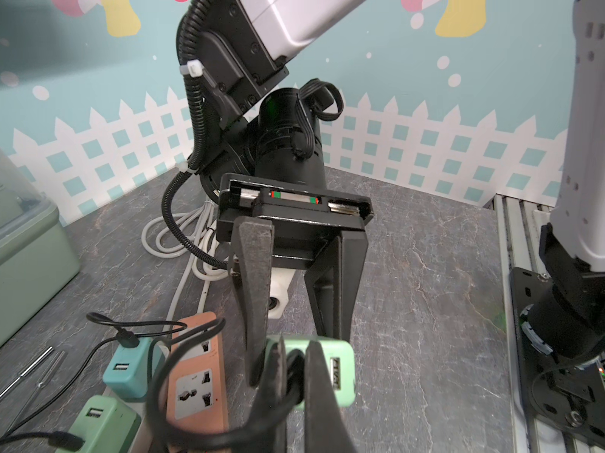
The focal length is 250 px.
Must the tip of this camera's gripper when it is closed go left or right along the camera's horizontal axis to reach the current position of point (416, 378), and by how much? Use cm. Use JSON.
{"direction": "right", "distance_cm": 12.5}

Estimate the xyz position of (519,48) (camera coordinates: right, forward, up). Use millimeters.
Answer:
(350, 412, 270)

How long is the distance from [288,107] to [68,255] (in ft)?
1.24

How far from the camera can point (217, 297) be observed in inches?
13.90

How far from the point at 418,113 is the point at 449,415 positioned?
49.2 cm

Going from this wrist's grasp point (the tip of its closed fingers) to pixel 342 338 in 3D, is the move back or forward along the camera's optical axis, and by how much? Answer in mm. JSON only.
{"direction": "forward", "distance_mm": 47}

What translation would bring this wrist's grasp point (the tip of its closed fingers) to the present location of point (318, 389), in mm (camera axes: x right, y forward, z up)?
(7, -25, 5)

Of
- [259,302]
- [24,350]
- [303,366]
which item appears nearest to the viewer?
[303,366]

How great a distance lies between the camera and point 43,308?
33.5 centimetres

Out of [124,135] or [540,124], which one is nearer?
[540,124]

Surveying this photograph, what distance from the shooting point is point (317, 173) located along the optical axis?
0.593 ft

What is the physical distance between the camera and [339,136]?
0.65 m

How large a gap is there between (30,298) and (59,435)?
0.24 metres

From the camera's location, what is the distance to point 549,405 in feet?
0.85

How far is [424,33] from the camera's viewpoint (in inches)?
17.97

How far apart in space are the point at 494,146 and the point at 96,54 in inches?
30.95

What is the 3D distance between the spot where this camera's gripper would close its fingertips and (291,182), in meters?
0.11

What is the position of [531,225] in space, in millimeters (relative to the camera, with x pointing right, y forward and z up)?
(411, 467, 2)

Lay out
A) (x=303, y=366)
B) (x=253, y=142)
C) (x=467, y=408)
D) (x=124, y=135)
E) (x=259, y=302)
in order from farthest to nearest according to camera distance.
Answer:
(x=124, y=135) > (x=467, y=408) > (x=253, y=142) > (x=259, y=302) > (x=303, y=366)

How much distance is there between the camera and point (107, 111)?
50.9cm

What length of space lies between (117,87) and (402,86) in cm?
59.2

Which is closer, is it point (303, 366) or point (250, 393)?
point (303, 366)

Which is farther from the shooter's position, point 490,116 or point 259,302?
point 490,116

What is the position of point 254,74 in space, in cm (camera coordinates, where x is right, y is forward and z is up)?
(-3.2, 16.4, 9.4)

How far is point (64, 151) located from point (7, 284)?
0.962ft

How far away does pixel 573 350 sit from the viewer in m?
0.28

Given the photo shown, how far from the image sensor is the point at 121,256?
16.07 inches
